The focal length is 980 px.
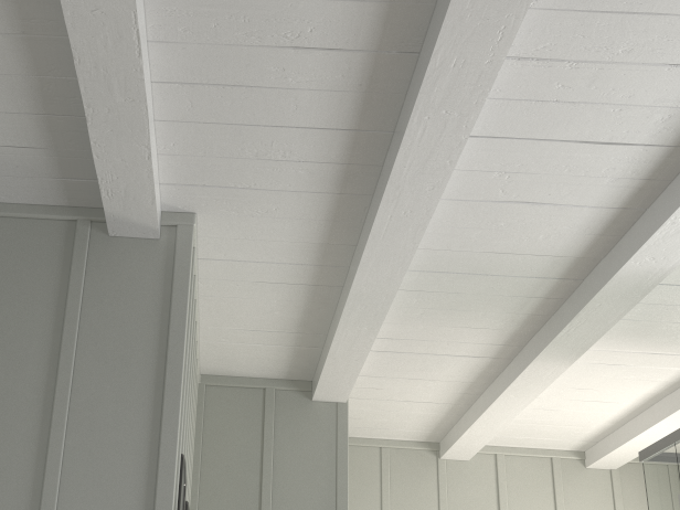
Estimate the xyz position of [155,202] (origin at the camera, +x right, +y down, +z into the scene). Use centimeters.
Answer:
(-57, -16, 297)

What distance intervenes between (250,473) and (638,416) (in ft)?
6.76

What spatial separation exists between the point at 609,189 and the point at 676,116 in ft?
1.33

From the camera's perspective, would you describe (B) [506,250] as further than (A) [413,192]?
Yes

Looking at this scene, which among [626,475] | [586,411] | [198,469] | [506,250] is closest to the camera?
[506,250]

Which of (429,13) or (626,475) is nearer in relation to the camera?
(429,13)

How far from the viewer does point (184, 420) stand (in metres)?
3.36

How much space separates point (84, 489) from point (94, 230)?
0.86 m

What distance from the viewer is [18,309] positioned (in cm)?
303

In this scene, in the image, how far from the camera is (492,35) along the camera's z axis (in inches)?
89.0

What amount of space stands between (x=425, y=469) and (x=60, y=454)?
3.34 metres

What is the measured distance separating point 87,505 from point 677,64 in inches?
78.4

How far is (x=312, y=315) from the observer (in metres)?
4.07

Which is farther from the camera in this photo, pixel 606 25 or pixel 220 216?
pixel 220 216

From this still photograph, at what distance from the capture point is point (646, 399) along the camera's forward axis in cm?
505

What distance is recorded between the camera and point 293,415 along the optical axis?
190 inches

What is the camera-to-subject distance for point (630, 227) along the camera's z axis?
3342 millimetres

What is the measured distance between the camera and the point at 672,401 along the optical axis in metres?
4.93

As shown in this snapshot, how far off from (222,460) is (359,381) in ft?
2.57

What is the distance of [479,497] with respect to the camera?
5.81m

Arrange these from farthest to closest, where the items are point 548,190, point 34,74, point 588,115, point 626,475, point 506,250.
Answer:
point 626,475 > point 506,250 > point 548,190 > point 588,115 > point 34,74

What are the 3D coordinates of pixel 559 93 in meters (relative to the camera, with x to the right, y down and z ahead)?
(0.56, -0.42, 2.64)

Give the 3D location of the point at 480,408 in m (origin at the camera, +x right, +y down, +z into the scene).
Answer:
(0.69, 0.77, 5.04)
